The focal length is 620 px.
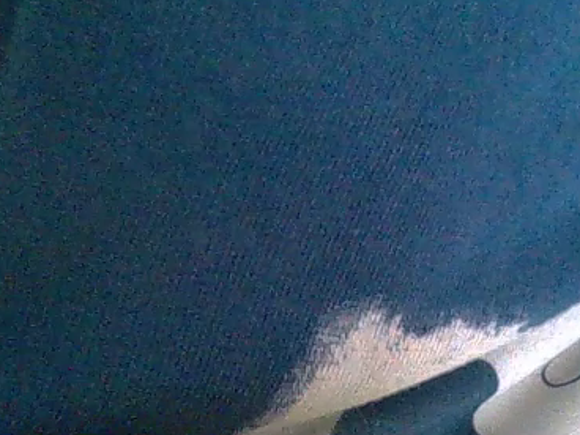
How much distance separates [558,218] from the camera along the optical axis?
103 millimetres

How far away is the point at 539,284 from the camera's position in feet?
0.33

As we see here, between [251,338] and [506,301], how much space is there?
0.04 meters

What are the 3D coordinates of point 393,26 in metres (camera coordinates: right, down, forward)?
(0.013, -0.024, 0.079)

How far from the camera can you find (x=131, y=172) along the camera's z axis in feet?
0.23

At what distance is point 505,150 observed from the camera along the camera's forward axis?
9.2cm

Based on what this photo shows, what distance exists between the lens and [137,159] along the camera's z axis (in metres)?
0.07

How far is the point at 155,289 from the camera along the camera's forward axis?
0.07 m

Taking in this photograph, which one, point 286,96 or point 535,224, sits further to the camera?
point 535,224

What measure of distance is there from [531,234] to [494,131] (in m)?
0.02

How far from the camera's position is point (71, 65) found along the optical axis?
0.231 feet

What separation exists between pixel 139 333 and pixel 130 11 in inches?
1.39

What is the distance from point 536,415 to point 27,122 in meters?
0.10

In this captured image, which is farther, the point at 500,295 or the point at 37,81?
the point at 500,295

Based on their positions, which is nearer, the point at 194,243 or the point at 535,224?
the point at 194,243

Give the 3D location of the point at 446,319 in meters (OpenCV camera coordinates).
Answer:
(0.023, 0.015, 0.089)

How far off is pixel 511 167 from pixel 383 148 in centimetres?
2.7

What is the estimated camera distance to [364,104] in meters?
0.08

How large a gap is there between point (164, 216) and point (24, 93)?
2.0 centimetres

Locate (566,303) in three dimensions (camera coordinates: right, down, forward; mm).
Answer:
(50, 15, 108)

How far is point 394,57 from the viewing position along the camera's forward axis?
0.08m
